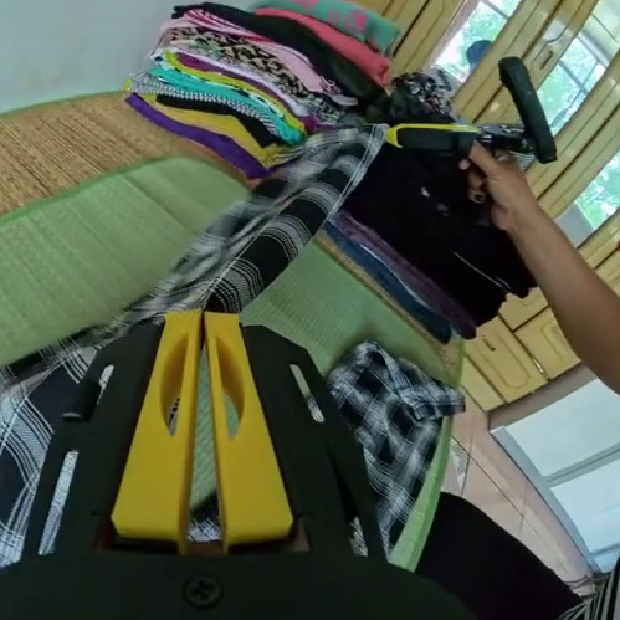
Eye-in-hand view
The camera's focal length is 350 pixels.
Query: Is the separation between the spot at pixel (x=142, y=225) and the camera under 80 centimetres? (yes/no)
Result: yes
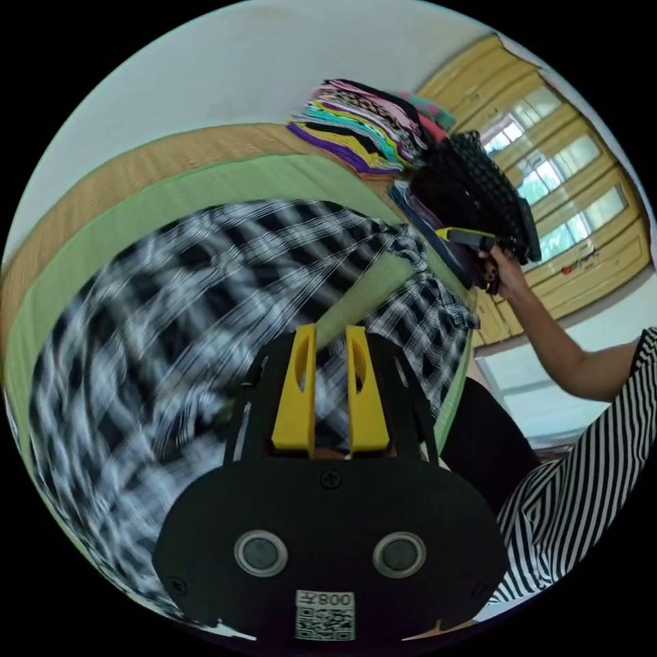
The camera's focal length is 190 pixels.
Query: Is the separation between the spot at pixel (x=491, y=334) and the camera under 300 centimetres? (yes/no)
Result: yes
